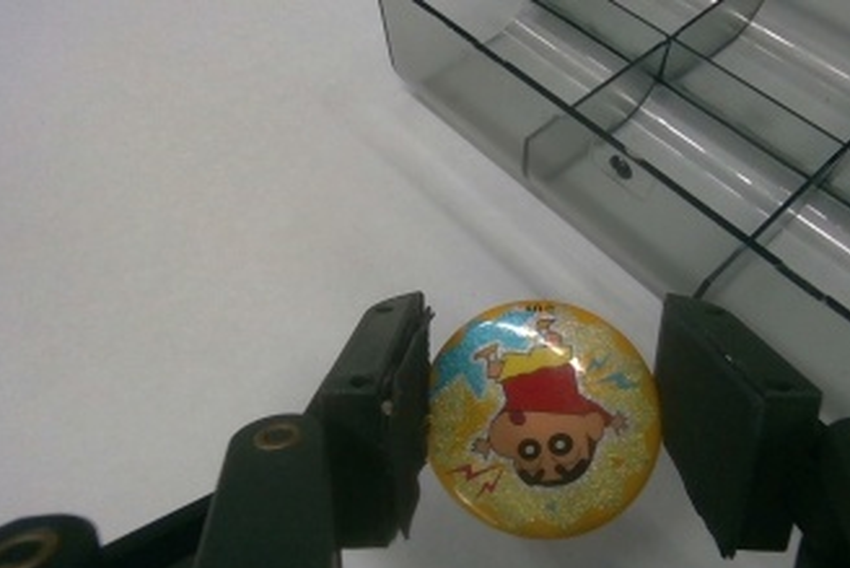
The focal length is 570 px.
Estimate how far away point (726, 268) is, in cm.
12.1
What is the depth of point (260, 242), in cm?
16.6
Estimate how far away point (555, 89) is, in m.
0.191
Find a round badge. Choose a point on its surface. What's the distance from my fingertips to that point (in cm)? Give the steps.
Where the fingertips would meet: pixel (530, 343), depth ≈ 11.2 cm
Round badge: pixel (545, 437), depth ≈ 8.4 cm
Ahead = object depth - fingertip depth = 8.4 - 11.2 = -2.8 cm
Right of the fingertips ≈ 0.0 cm
Down from the fingertips ≈ 1.2 cm
Straight-line distance = √(ahead² + right² + down²) = √((-2.8)² + 0.0² + 1.2²) = 3.0 cm
